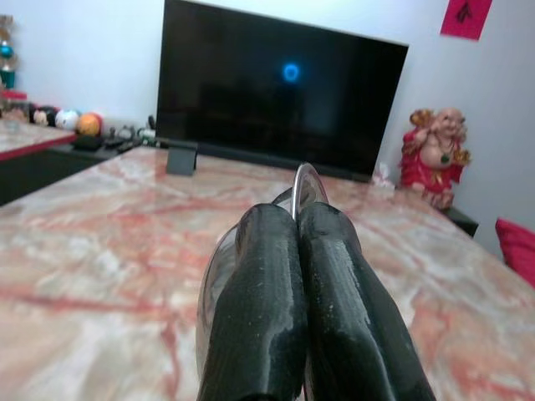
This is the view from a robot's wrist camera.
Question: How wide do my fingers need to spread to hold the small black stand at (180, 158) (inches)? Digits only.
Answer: 2.6

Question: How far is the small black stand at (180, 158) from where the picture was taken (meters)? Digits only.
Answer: 0.822

